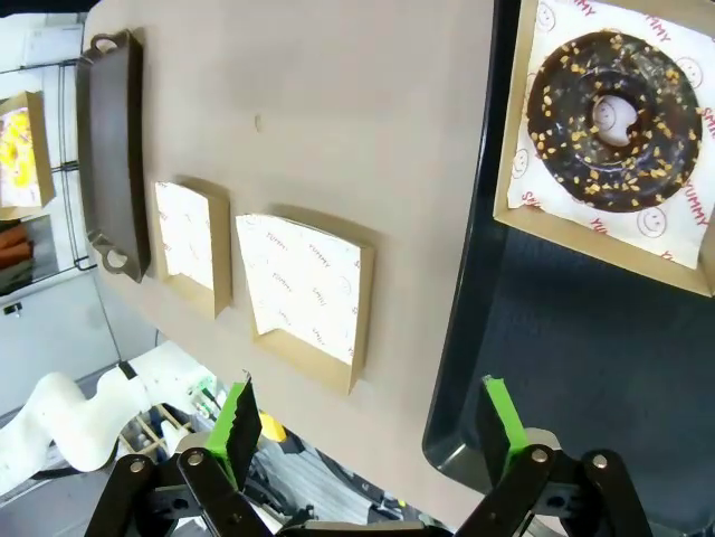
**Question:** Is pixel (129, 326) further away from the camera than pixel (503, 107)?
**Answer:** Yep

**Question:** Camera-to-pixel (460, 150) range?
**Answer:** 0.251 m

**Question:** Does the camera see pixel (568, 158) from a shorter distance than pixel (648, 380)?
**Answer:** Yep

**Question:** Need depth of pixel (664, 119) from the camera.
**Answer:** 0.138 m

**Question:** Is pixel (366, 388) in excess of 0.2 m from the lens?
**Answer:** Yep

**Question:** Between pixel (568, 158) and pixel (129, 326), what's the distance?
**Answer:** 3.831 m

